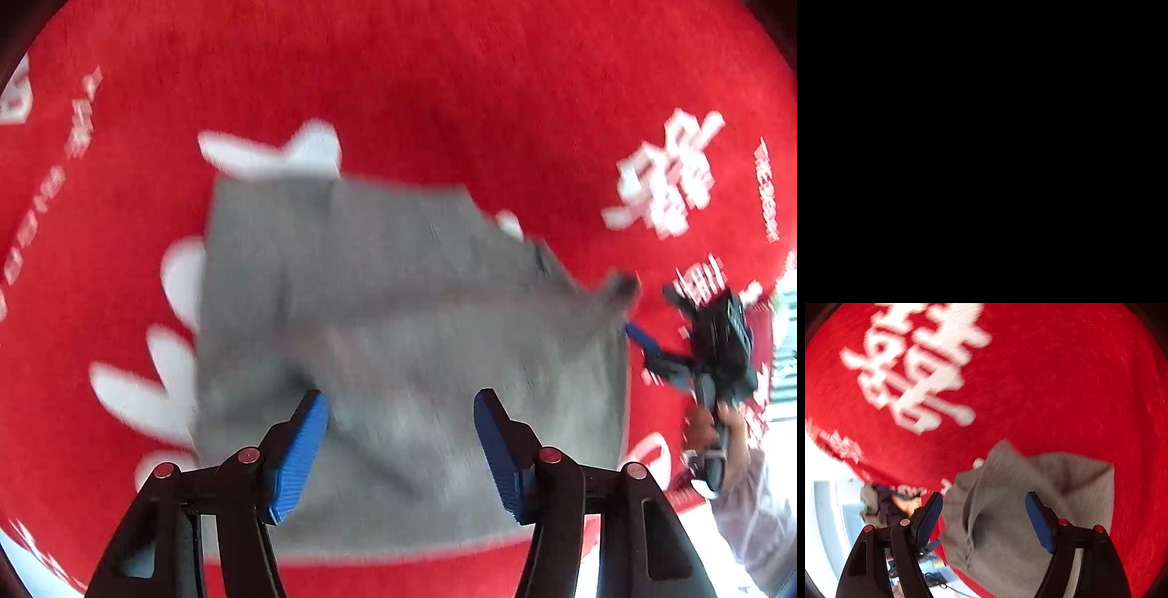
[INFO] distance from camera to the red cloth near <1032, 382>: 11.4 centimeters
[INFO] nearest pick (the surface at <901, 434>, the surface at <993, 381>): the surface at <993, 381>
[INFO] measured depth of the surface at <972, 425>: 17.8 centimeters
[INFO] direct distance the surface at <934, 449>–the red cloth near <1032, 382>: 19.4 centimeters
